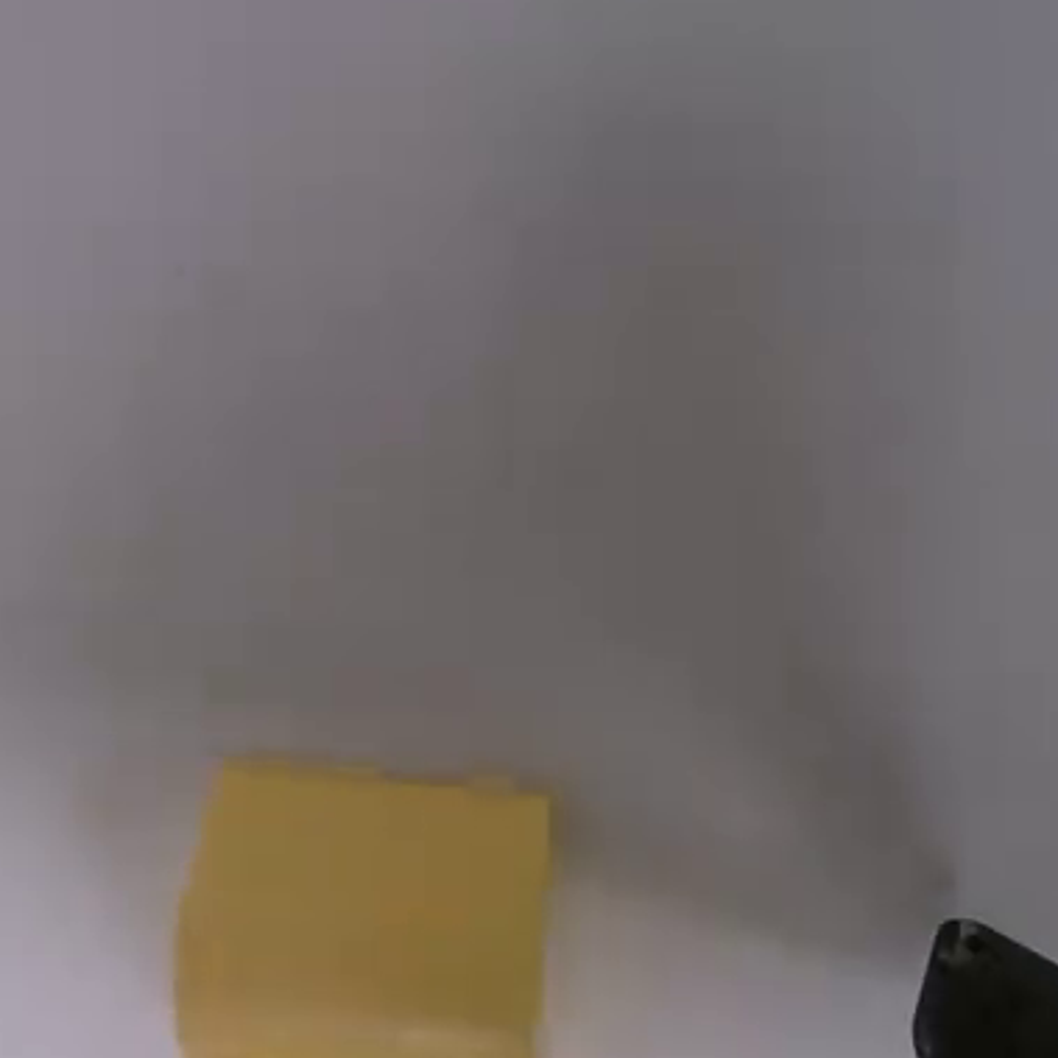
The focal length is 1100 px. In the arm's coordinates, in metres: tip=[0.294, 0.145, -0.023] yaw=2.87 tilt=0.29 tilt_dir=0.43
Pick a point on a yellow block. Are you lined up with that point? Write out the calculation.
Yellow block: pixel (367, 886)
Spot straight below the gripper: (391, 991)
Gap right in the picture ≈ -0.003 m
Gap up in the picture ≈ 0.008 m
Picture right, in the arm's axes = (cos(yaw), sin(yaw)) = (cos(2.87), sin(2.87)) = (-0.963, 0.268)
Picture up, in the arm's axes = (-sin(yaw), cos(yaw)) = (-0.268, -0.963)
Move = gap right × picture right + gap up × picture up = -0.003 × (-0.963, 0.268) + 0.008 × (-0.268, -0.963) = (0.001, -0.009) m
Goal = tip + move = (0.294, 0.145) + (0.001, -0.009) = (0.295, 0.136) m
Length of the move = √(0.001² + (-0.009)²) = 0.009 m
Lined up (within 0.02 m)? 0.009 < 0.02, so yes
